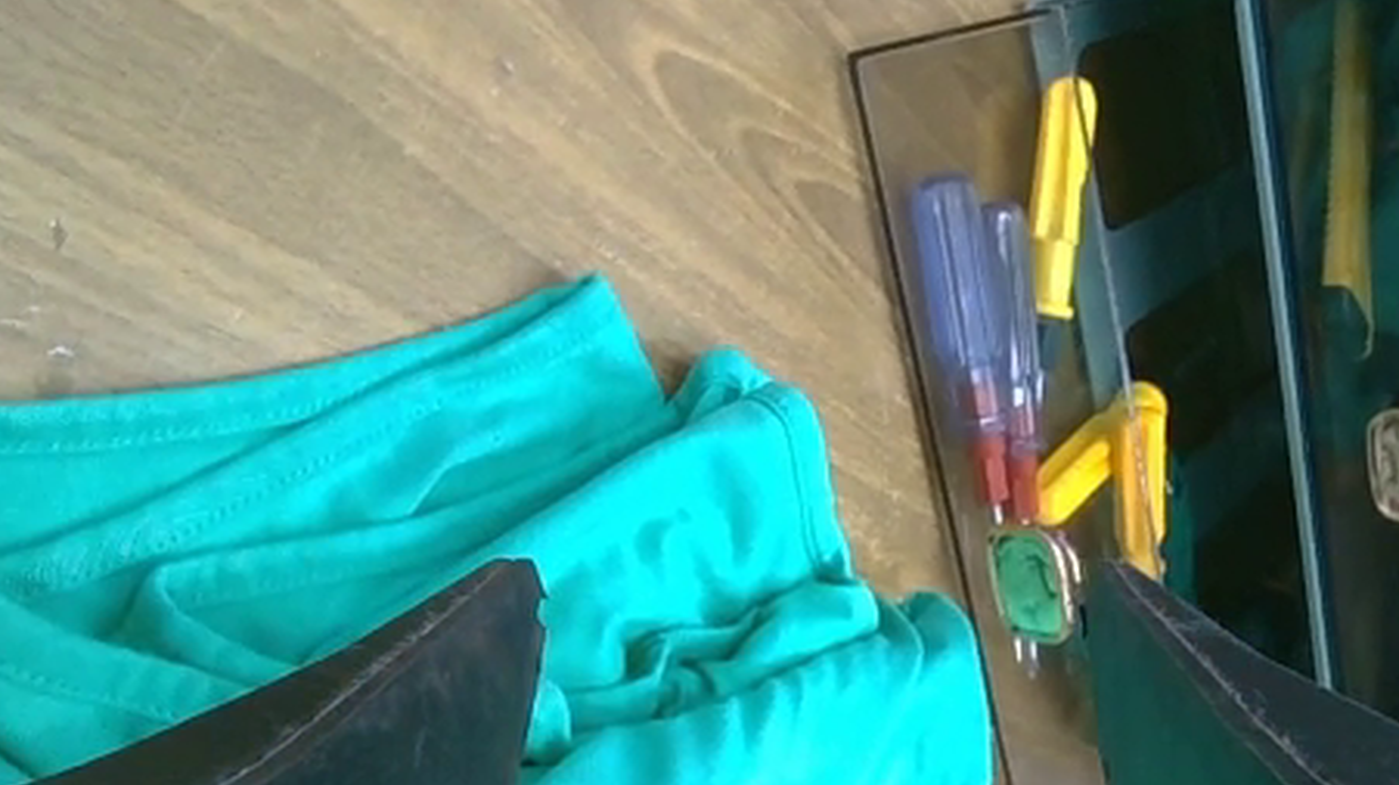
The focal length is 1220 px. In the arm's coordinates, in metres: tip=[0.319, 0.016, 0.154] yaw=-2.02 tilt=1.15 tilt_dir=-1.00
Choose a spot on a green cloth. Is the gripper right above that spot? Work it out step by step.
Green cloth: at (758, 752)
Where the gripper would land: (315, 539)
Offset right in the picture ≈ 0.074 m
Offset up in the picture ≈ -0.047 m
Picture right, in the arm's axes = (cos(yaw), sin(yaw)) = (cos(-2.02), sin(-2.02)) = (-0.434, -0.901)
Picture up, in the arm's axes = (-sin(yaw), cos(yaw)) = (0.901, -0.434)
Move = offset right × picture right + offset up × picture up = 0.074 × (-0.434, -0.901) + (-0.047) × (0.901, -0.434) = (-0.074, -0.046) m
New position = tip + move = (0.319, 0.016) + (-0.074, -0.046) = (0.245, -0.030) m
Distance to move = √((-0.074)² + (-0.046)²) = 0.087 m
Lined up (within 0.02 m)? 0.087 ≥ 0.02, so no
